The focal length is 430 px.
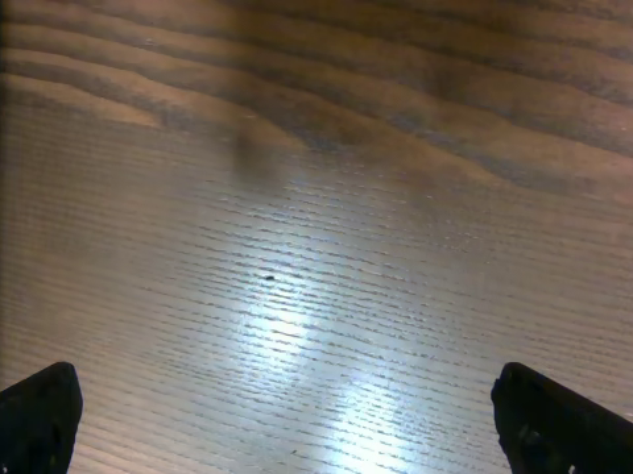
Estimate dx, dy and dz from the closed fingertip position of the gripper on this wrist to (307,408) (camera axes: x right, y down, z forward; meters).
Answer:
(0.005, 0.044, 0.100)

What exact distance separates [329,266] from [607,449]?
120mm

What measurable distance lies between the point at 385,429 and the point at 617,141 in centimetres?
14.7

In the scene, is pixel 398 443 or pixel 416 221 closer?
pixel 416 221

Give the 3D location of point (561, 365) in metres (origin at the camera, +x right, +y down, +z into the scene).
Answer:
(0.100, 0.053, 0.183)

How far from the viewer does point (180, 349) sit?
19.1 centimetres

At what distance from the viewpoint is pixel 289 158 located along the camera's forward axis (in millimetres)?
169

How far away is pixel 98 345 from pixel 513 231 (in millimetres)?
188

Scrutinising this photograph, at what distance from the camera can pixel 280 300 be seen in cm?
18.3

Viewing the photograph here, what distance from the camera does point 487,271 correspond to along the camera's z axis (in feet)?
0.575

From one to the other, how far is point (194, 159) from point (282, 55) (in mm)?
53

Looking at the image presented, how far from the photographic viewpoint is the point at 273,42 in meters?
0.159

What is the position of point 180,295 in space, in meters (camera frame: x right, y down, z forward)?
(-0.061, 0.026, 0.185)

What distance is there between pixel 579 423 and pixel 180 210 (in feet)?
0.493

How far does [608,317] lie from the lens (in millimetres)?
177

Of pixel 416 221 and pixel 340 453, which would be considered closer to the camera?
pixel 416 221

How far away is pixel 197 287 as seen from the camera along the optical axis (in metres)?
0.184

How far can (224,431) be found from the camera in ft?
0.656

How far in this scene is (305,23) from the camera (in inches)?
6.18

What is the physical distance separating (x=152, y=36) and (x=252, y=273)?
102 millimetres

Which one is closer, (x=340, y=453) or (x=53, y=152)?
(x=53, y=152)

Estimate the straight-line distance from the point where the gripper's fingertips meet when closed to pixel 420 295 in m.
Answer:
0.099

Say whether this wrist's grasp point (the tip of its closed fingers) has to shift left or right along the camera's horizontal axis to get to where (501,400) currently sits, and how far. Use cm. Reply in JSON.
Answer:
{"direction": "right", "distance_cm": 4.8}

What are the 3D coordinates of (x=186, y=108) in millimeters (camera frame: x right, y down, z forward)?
(-52, -51, 166)

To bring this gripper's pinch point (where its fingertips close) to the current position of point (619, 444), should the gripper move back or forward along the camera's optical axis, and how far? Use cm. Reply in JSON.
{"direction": "back", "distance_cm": 2.8}
